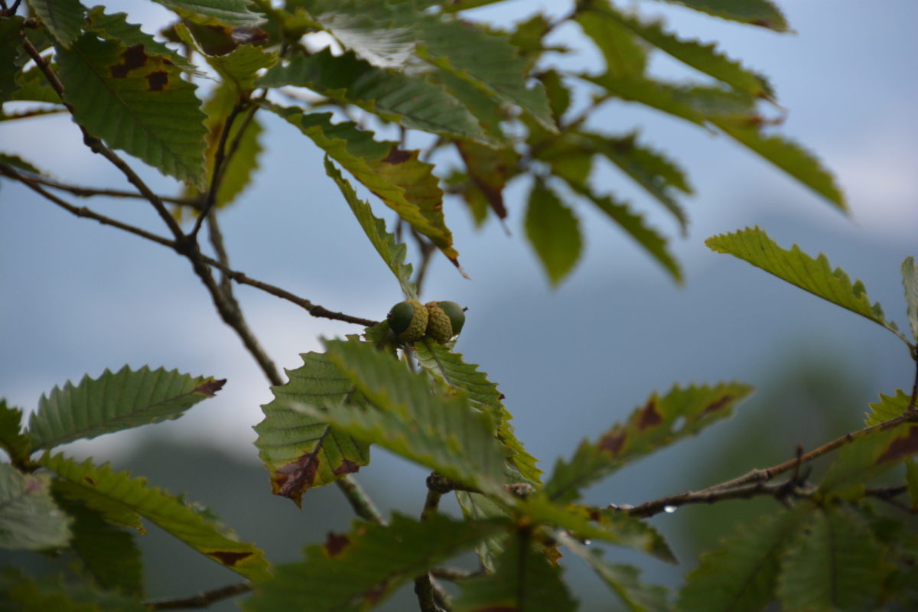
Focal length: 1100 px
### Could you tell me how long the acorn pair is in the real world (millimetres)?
Around 35 mm, longest side.

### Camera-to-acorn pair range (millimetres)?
499 mm.

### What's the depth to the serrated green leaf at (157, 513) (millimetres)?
Roughly 448 mm from the viewpoint.

